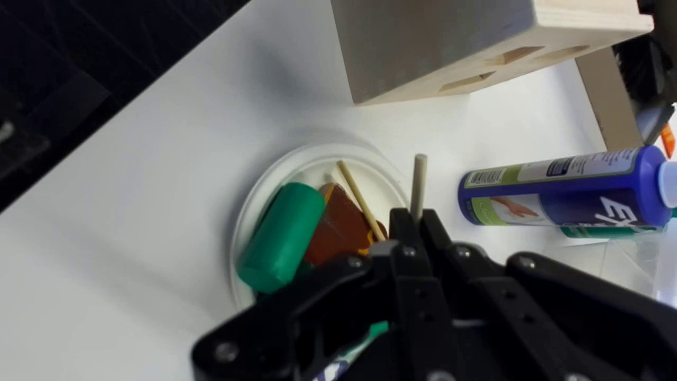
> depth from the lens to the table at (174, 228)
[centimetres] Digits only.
22.0
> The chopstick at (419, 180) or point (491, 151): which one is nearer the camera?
chopstick at (419, 180)
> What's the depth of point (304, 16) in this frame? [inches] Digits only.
10.9
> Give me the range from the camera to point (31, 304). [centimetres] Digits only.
18.3
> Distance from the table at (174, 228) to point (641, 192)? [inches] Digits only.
10.9
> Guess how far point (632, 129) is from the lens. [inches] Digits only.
19.5
